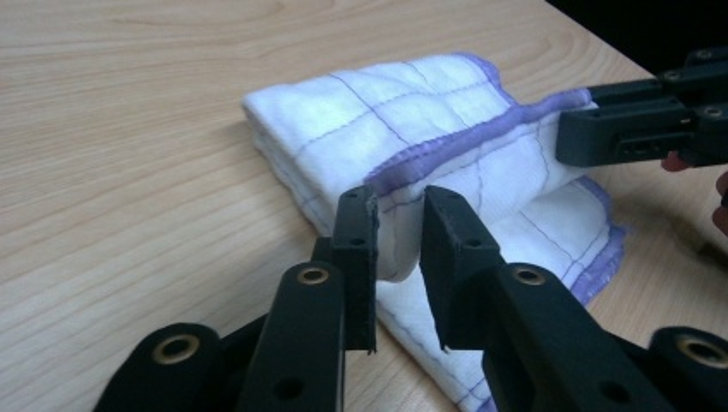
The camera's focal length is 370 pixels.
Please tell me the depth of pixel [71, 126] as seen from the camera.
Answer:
Roughly 5.6 inches.
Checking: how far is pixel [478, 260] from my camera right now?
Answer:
Roughly 2.8 inches.
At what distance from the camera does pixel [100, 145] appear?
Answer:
Roughly 5.5 inches.
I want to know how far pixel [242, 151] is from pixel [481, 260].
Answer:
Roughly 4.7 inches.
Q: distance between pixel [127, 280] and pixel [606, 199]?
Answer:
Roughly 8.2 inches.
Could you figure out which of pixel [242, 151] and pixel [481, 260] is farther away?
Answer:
Pixel [242, 151].
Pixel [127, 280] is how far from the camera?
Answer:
Roughly 4.5 inches.
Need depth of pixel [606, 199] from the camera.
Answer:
Roughly 7.3 inches.
